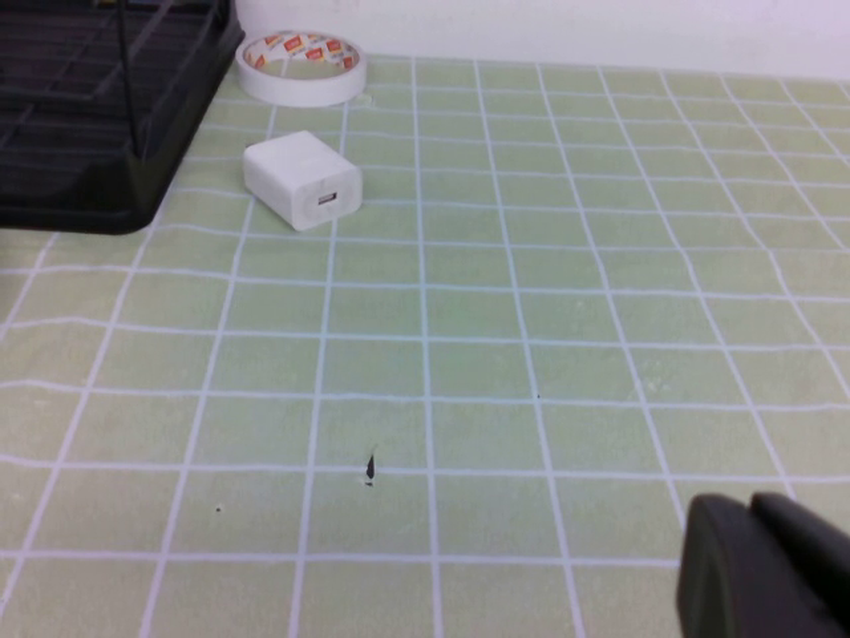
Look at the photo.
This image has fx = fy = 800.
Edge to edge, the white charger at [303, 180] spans 6.5 cm.
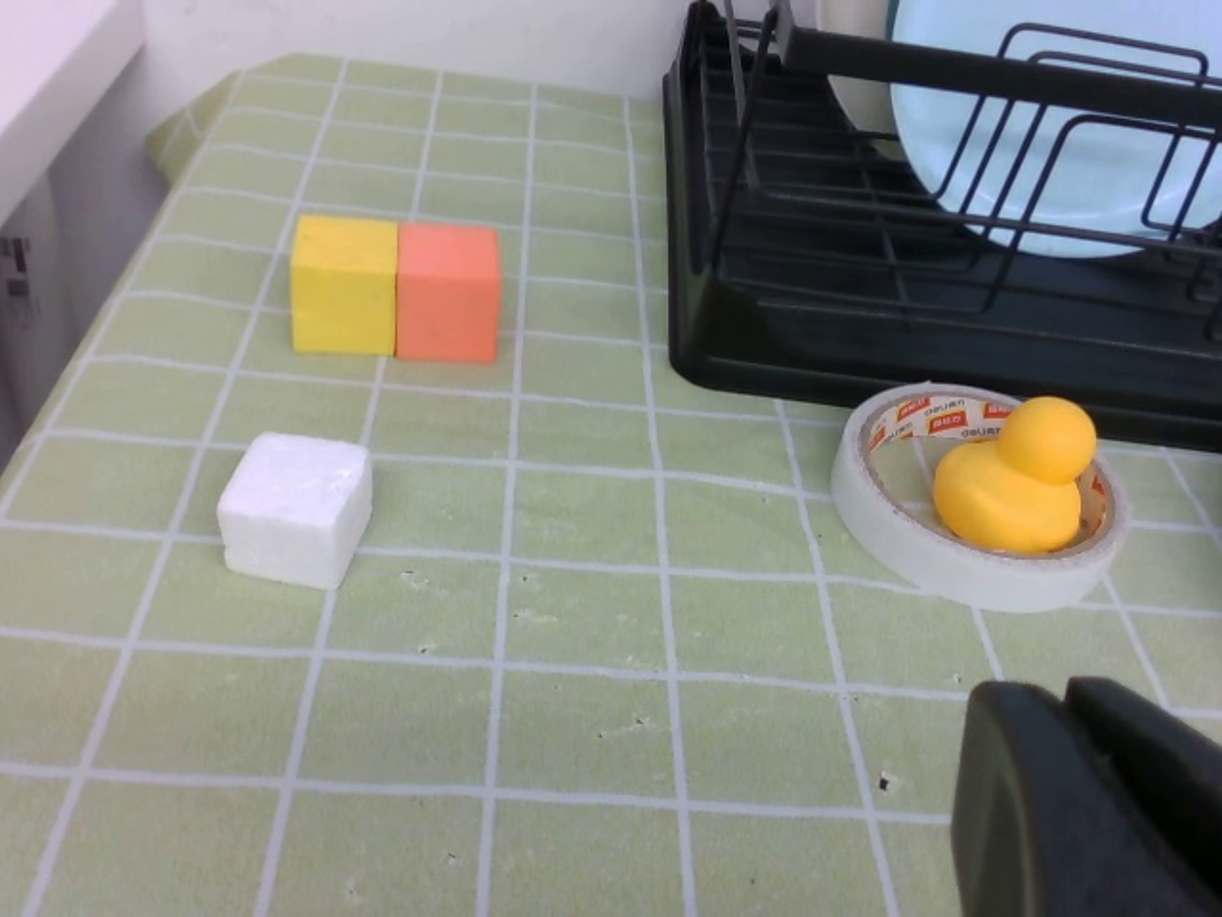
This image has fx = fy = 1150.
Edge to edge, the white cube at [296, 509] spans 4.5 cm.
